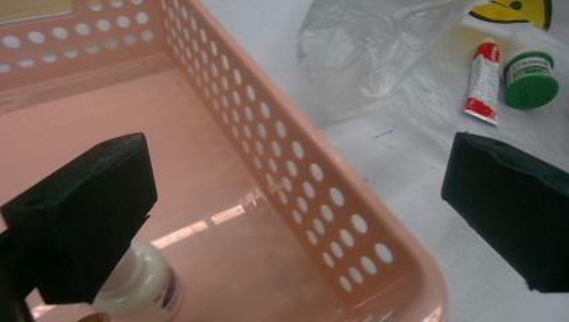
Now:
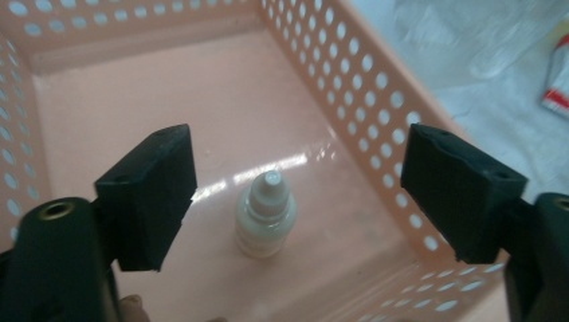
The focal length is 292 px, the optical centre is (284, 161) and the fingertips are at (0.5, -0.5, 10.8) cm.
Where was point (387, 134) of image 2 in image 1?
[299, 187]
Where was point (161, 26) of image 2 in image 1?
[71, 71]
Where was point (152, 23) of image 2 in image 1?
[61, 69]
